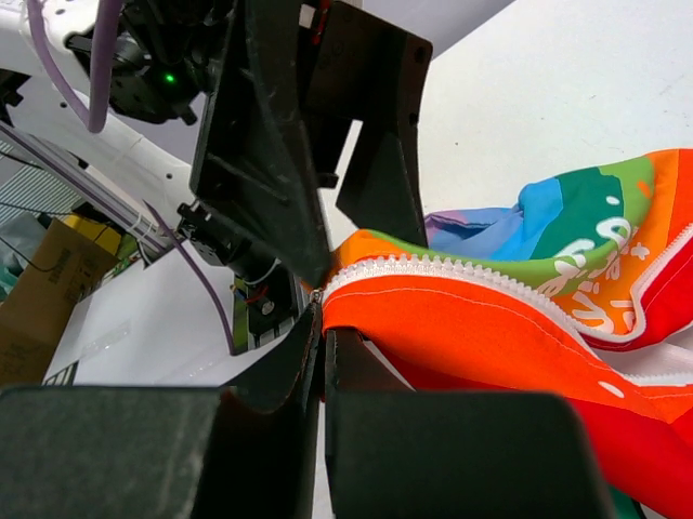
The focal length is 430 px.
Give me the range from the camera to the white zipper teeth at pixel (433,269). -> The white zipper teeth at pixel (433,269) sits about 13.0cm away.
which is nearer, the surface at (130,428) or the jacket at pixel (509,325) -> That would be the surface at (130,428).
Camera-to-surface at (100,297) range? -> Around 91.5cm.
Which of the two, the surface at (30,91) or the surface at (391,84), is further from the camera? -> The surface at (30,91) is deeper.
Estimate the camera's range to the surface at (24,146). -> It's about 68.5cm away.
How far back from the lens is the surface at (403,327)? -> It's about 11.9cm away.
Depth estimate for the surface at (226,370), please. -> About 51.9cm.
